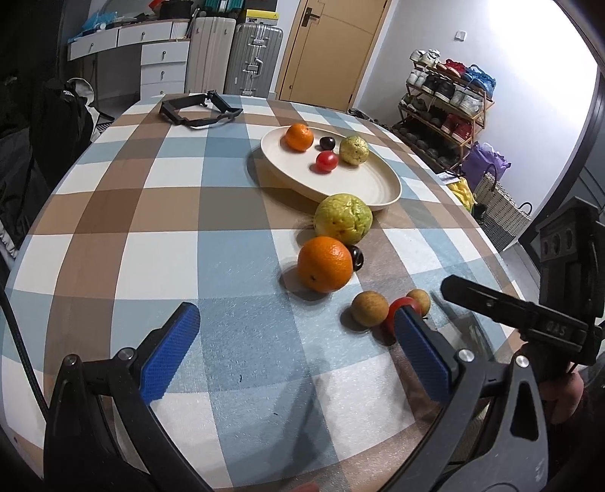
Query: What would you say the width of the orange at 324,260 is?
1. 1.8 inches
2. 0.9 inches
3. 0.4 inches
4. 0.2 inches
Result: 1
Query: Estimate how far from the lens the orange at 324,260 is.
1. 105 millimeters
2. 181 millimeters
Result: 2
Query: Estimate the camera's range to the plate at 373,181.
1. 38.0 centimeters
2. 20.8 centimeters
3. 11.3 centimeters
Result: 1
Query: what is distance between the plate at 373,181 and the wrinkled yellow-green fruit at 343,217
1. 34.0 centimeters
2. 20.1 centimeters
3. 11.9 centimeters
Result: 2
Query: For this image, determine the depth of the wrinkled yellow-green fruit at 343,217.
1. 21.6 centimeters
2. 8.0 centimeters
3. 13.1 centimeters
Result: 1
